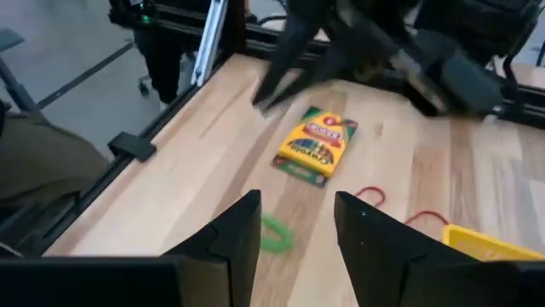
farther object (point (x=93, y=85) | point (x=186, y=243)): point (x=93, y=85)
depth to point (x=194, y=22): 531 mm
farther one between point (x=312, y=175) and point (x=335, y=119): point (x=335, y=119)
